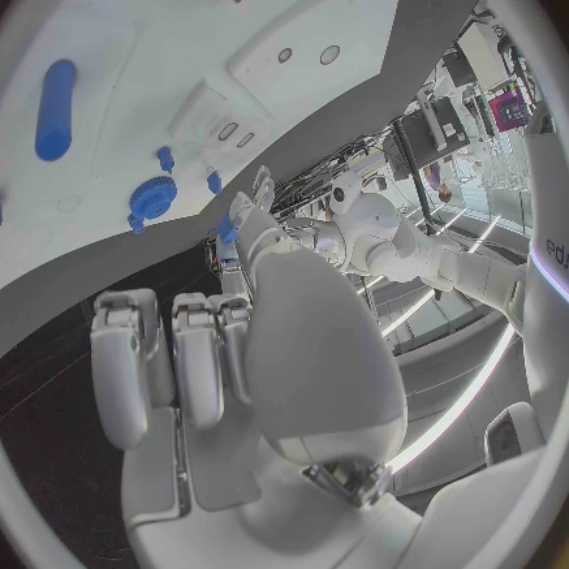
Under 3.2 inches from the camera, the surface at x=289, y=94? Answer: No
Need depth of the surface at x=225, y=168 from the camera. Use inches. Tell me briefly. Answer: It's roughly 9.4 inches from the lens.
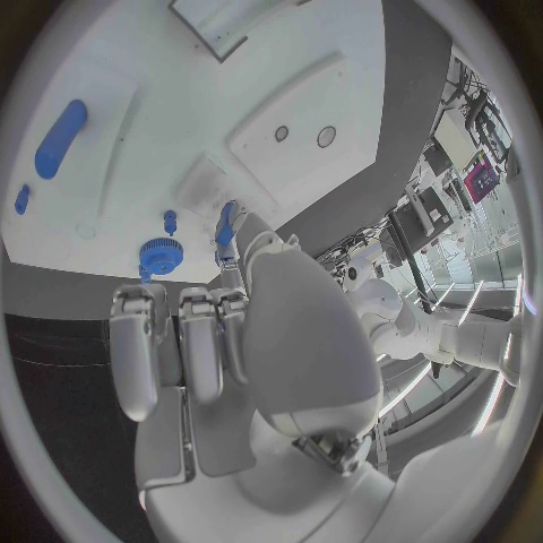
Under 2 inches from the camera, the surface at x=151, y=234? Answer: No
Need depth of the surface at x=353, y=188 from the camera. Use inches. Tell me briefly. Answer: It's roughly 9.5 inches from the lens.
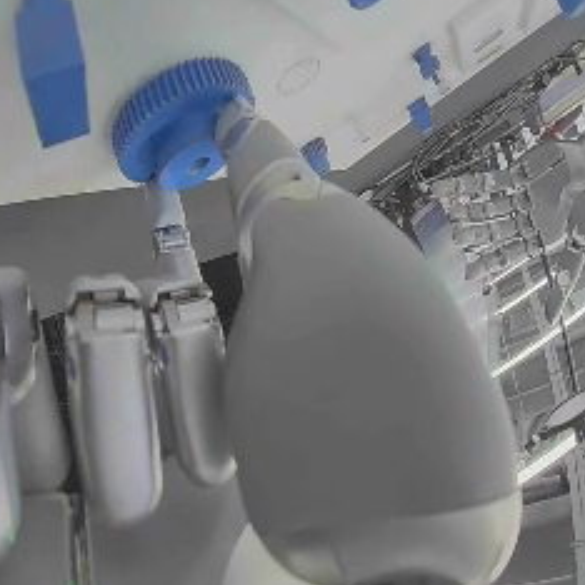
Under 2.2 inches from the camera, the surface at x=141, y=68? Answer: No
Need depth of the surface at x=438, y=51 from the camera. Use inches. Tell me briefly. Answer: It's roughly 8.0 inches from the lens.
